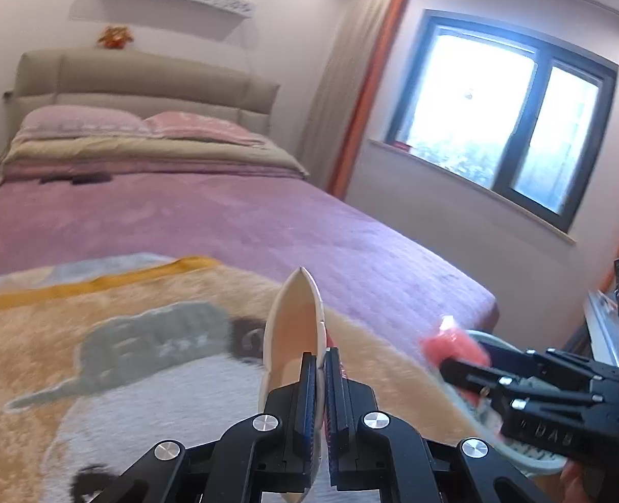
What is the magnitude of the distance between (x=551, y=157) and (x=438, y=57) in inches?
45.65

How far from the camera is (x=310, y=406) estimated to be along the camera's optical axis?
0.083 meters

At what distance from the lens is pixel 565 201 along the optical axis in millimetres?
1425

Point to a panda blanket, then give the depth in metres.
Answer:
[143, 384], 0.186 metres

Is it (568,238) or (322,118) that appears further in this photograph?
(322,118)

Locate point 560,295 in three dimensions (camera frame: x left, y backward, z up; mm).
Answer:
(-1481, -1414, -223)

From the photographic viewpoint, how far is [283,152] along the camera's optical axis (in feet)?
6.445

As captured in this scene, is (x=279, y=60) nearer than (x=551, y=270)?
No

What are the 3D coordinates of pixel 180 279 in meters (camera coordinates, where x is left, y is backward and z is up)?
(0.131, -0.299, -0.026)

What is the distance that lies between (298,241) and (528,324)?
1.552 meters

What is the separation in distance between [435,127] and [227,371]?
2343mm

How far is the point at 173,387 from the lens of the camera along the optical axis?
194 millimetres

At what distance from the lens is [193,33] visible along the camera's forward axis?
1719mm

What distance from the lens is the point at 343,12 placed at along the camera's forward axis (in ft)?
7.568

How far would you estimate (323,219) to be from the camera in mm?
1361

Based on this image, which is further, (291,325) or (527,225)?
(527,225)

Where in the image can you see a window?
[501,113]

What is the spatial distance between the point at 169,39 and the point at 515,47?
7.786ft

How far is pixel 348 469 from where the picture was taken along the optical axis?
60mm
